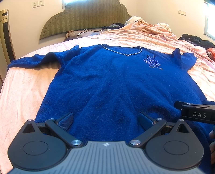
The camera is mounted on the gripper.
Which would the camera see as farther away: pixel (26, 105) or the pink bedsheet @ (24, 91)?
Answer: The pink bedsheet @ (24, 91)
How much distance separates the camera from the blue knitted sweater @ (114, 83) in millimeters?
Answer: 194 millimeters
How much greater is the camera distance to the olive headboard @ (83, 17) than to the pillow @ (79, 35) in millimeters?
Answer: 229 millimeters
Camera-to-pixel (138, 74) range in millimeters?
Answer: 233 millimeters
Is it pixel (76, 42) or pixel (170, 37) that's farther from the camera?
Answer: Pixel (170, 37)
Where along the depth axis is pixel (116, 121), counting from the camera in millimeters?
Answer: 131 millimeters
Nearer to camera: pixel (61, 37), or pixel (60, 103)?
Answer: Pixel (60, 103)
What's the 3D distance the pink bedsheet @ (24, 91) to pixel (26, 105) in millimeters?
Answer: 58 millimeters
